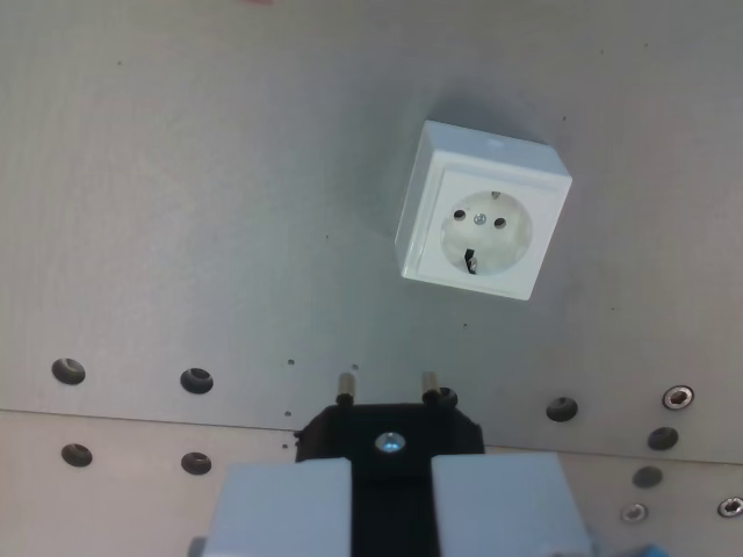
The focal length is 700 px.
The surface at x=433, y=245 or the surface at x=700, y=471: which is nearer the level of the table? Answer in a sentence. The surface at x=700, y=471 is lower.
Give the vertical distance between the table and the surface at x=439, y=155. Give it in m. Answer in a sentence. Its height is 0.048m.
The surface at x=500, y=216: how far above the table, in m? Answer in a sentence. Its height is 0.035m.
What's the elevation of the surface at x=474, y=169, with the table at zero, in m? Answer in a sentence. It's 0.050m up.
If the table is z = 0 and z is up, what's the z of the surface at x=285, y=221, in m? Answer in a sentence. It's 0.000m up.
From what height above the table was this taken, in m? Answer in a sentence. It's 0.328m up.
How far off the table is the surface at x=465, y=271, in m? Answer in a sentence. Its height is 0.049m.
